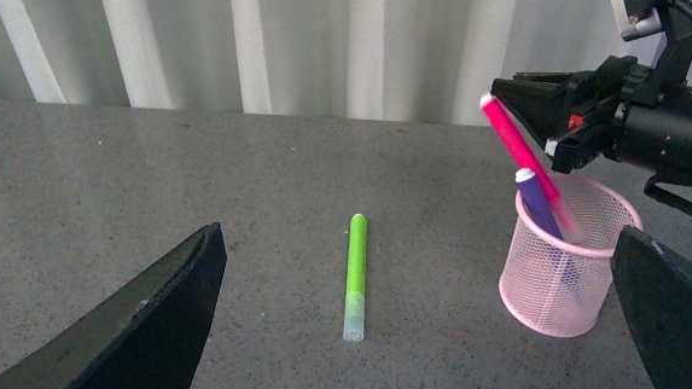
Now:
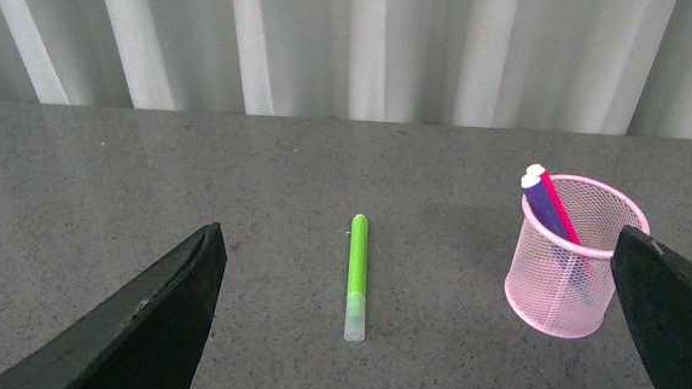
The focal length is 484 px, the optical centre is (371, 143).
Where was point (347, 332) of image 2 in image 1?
[346, 333]
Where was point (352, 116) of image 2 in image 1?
[350, 115]
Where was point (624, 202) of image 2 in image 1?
[619, 201]
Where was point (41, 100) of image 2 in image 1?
[38, 99]
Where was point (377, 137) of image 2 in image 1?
[376, 136]
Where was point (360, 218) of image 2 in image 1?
[359, 217]
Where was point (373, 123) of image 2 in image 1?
[372, 122]
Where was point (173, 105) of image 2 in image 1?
[170, 104]
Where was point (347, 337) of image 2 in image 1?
[346, 337]
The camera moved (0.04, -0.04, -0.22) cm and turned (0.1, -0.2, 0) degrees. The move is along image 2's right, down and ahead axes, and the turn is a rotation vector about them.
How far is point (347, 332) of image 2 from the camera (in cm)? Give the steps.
Match in image 1: (346, 333)
Lens distortion: small
With the camera's turn undone = (346, 333) rotated by (-0.1, 0.2, 0) degrees = (348, 334)
Shift in y = 334 − 332 = 2 px, too small to triangulate
Estimated depth ≈ 37.0 cm
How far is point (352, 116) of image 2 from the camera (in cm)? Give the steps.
Match in image 1: (350, 115)
Lens distortion: small
With the camera's turn undone = (350, 115) rotated by (-0.1, 0.2, 0) degrees = (352, 116)
Shift in x = 352 − 352 = 0 px, too small to triangulate
Estimated depth ≈ 67.8 cm
